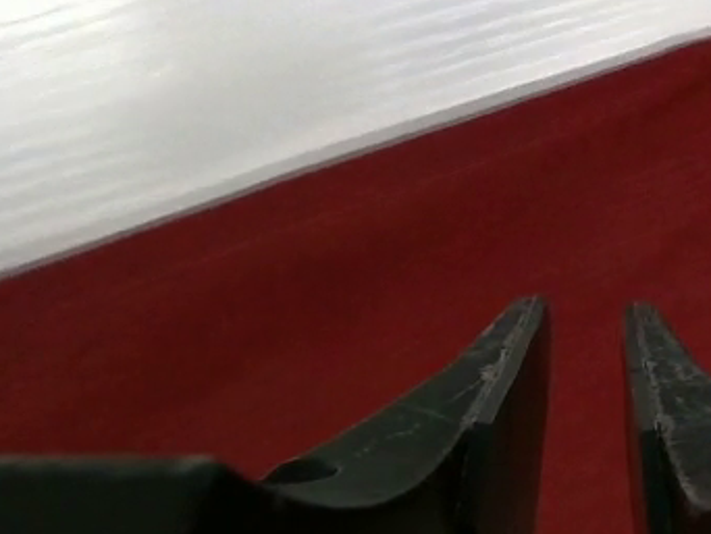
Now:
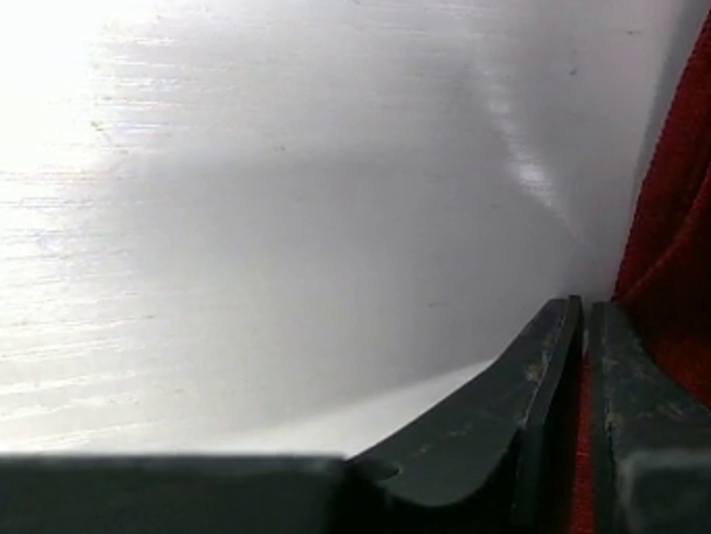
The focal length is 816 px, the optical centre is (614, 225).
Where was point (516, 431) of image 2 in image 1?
on the gripper
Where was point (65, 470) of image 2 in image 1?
on the gripper
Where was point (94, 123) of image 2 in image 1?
out of view
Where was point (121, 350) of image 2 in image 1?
out of view
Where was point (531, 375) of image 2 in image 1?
on the gripper
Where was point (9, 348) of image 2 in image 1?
out of view
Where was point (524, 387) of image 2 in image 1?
on the gripper
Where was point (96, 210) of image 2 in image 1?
out of view
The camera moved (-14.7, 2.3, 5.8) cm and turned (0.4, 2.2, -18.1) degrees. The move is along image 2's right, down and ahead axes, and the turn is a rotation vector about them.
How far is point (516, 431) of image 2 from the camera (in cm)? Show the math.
Match in image 1: it moves with the camera, so can't triangulate
Depth by eye ≈ 9.1 cm
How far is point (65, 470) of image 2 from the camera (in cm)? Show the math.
Match in image 1: it moves with the camera, so can't triangulate
Depth by eye ≈ 3.5 cm
